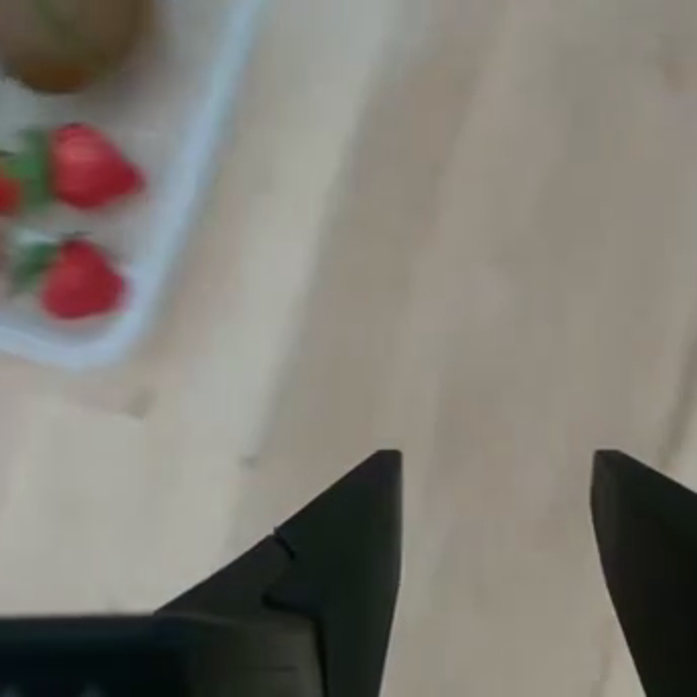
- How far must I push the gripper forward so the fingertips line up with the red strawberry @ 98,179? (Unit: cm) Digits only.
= 16.8
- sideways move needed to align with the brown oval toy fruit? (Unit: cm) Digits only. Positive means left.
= 14.9
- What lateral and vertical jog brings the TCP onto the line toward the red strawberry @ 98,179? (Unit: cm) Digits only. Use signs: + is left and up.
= (14.6, 3.9)
